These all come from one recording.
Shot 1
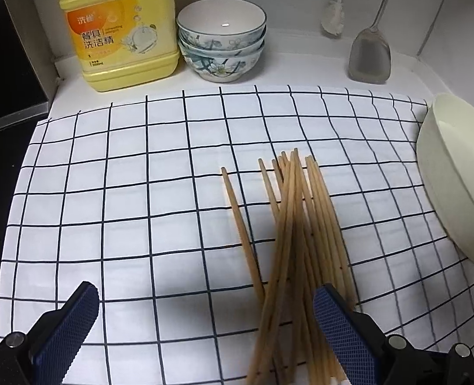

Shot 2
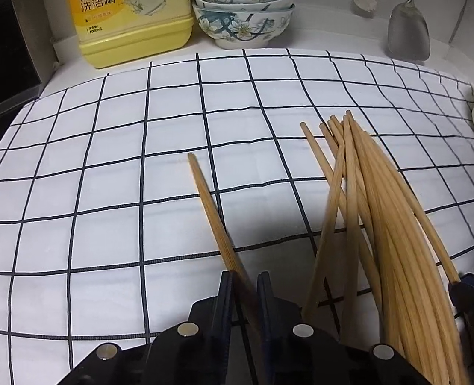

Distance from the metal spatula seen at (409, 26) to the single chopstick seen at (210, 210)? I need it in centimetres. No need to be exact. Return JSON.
{"answer_cm": 40}
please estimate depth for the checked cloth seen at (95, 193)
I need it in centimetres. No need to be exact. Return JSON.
{"answer_cm": 16}
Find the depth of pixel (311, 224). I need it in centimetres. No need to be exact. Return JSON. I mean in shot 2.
{"answer_cm": 15}
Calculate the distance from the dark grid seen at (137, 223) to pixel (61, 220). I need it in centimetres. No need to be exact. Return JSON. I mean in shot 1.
{"answer_cm": 8}
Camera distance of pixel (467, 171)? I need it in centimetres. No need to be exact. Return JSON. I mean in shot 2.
{"answer_cm": 18}
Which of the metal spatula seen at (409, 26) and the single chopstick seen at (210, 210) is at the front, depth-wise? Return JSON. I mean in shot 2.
{"answer": "single chopstick"}
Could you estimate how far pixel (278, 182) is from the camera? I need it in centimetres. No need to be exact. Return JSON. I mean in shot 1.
{"answer_cm": 28}
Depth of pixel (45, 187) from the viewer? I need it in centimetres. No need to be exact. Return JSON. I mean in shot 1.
{"answer_cm": 24}
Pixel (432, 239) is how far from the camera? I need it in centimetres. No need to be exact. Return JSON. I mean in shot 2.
{"answer_cm": 14}
